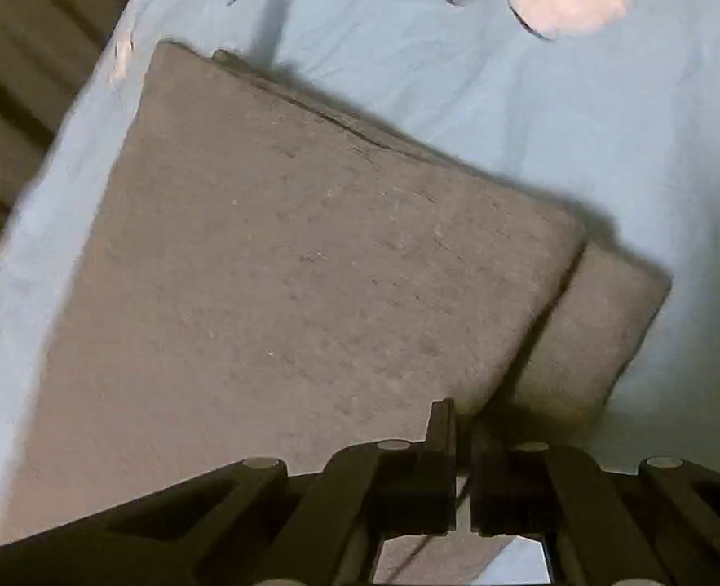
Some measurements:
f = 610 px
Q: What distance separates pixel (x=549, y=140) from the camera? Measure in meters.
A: It's 0.19 m away.
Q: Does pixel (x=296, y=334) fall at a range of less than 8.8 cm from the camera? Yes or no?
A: no
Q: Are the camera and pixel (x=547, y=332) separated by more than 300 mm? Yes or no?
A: no
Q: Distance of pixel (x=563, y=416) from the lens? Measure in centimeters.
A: Roughly 16 cm from the viewpoint.
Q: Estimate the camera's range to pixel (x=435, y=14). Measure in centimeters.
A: I'd say 24 cm.
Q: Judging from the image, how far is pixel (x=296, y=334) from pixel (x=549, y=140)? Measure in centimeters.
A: Best guess: 11 cm.
